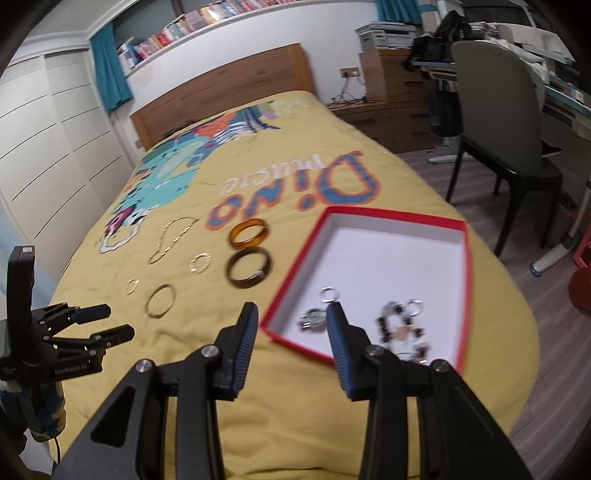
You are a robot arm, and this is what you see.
Camera distance of the spot at pixel column 171, row 105? Reply in plain English.

The spot at pixel column 171, row 105 is at a depth of 1416 mm.

i need the depth for the spot at pixel column 438, row 230
Reply in plain English.

From the look of it, the spot at pixel column 438, row 230 is 259 mm from the camera.

I'd like the distance from the camera to the spot at pixel column 429, row 247. Reply in plain English.

The depth of the spot at pixel column 429, row 247 is 267 mm.

